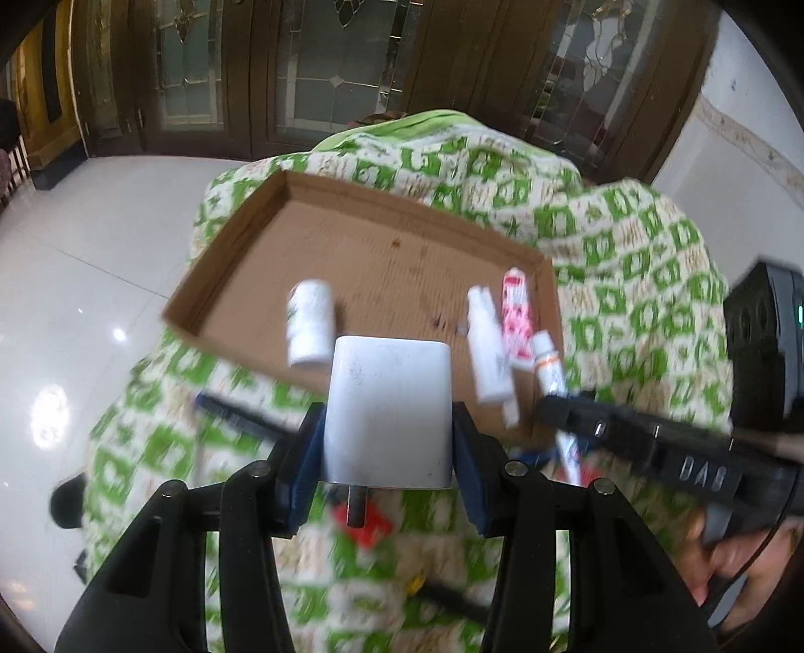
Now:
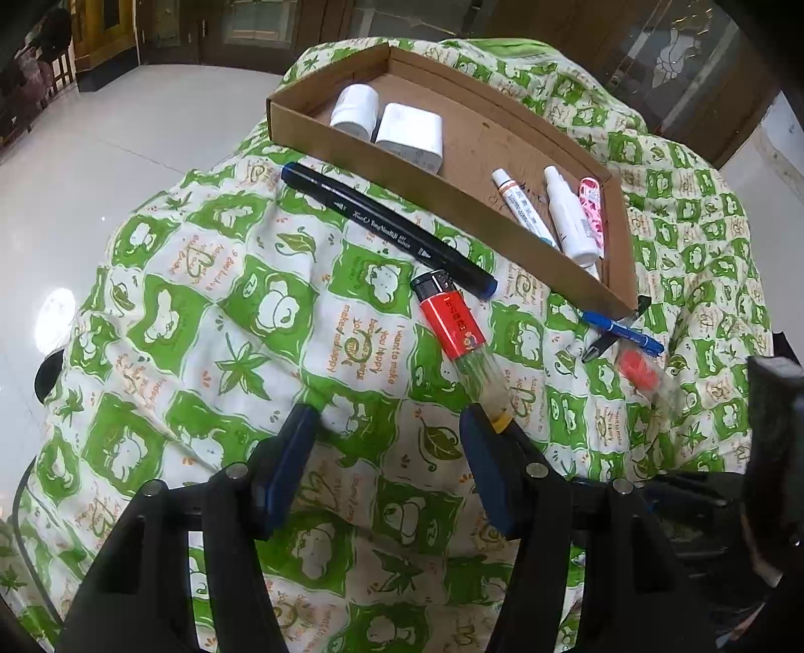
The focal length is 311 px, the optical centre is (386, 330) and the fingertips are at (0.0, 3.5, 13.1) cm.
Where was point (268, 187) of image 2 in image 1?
[190, 422]
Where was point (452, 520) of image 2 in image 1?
[388, 646]
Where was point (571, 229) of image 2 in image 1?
[485, 371]
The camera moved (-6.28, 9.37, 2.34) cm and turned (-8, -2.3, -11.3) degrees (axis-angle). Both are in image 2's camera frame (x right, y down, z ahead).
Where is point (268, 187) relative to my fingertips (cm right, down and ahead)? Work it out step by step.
Match in image 1: (190, 422)
Lens distortion: too large to triangulate
Estimated depth ≈ 15.7 cm
Right of the camera ≈ -6.8 cm
Down from the camera ≈ -8.3 cm
From the fingertips = (right, down, depth) − fingertips = (-6.8, -8.3, 15.7) − (0.0, 3.5, 13.1) = (-6.8, -11.8, 2.6) cm
Between the fingers? no
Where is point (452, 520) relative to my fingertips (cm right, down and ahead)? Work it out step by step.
Match in image 1: (388, 646)
Lens distortion: too large to triangulate
Estimated depth ≈ 12.5 cm
Right of the camera ≈ 3.1 cm
Down from the camera ≈ 9.1 cm
From the fingertips = (right, down, depth) − fingertips = (3.1, 9.1, 12.5) − (0.0, 3.5, 13.1) = (3.1, 5.6, -0.6) cm
Between the fingers? no
